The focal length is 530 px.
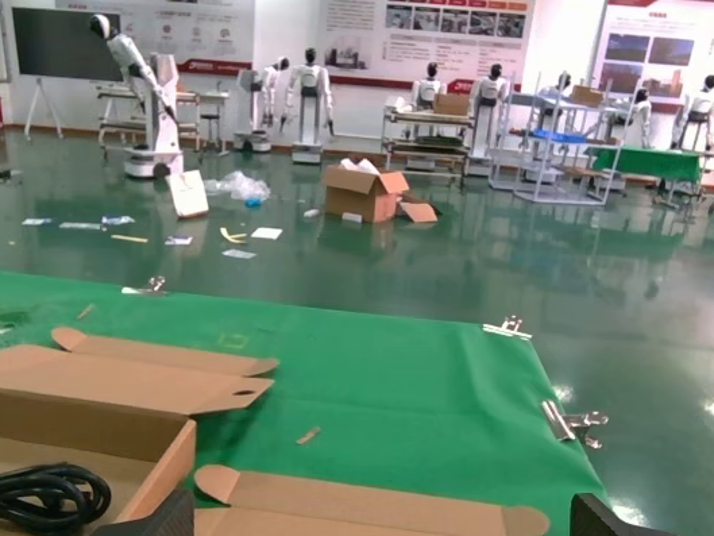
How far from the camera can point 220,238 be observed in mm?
3839

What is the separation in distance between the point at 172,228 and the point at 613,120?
14.711ft

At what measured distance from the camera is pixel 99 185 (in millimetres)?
4965

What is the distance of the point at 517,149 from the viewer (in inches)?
234.94

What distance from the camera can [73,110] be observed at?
661.9 cm

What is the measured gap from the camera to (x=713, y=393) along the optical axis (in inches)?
89.74

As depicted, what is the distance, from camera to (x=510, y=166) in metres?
6.031

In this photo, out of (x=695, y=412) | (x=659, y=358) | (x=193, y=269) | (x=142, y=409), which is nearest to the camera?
(x=142, y=409)

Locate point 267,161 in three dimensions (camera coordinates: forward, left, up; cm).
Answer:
(619.9, 104.2, 124.3)

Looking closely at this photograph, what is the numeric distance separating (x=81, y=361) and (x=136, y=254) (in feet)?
9.803

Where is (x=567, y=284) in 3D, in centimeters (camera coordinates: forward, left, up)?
(343.3, -136.3, -10.6)

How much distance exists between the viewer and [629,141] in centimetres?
576.5

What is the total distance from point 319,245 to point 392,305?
1094mm

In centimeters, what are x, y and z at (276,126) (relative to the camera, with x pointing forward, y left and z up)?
(634.3, 96.9, 169.1)

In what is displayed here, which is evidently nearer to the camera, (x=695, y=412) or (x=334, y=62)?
(x=695, y=412)

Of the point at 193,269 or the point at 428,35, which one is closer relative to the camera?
the point at 193,269

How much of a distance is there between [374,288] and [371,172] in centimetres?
150.2

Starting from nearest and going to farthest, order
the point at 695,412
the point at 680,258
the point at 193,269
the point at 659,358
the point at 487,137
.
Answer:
1. the point at 695,412
2. the point at 659,358
3. the point at 193,269
4. the point at 680,258
5. the point at 487,137

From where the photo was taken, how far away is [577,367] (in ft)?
7.982

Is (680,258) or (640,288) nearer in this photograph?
(640,288)

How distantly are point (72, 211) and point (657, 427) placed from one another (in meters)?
4.198

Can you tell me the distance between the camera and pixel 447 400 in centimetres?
64.9

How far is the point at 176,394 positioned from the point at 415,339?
387mm
